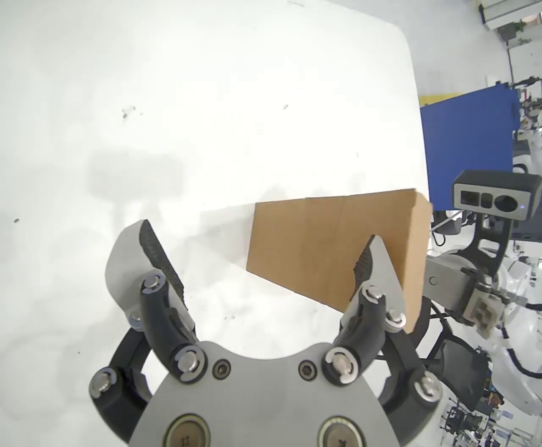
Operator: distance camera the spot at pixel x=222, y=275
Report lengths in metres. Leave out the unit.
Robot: 0.220
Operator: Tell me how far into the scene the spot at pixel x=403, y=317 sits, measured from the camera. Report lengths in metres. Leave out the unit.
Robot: 0.083
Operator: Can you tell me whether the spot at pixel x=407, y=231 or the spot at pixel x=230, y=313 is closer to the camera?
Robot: spot at pixel x=407, y=231
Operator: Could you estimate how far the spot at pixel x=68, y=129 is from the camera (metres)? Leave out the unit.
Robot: 0.140
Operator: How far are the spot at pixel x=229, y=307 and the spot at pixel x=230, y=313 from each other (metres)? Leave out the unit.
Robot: 0.007
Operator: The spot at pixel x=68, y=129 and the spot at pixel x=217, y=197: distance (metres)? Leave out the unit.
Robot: 0.127
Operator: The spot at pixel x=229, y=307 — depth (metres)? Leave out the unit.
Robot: 0.227
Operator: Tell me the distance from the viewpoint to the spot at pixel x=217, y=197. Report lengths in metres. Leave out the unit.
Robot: 0.210
